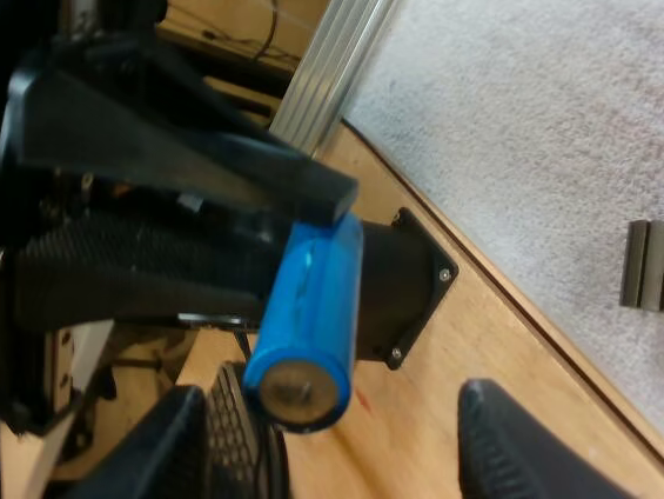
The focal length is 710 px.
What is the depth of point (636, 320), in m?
0.365
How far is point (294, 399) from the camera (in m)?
0.121
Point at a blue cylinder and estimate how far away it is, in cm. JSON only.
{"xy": [300, 368], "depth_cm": 11.6}
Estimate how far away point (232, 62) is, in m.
1.620
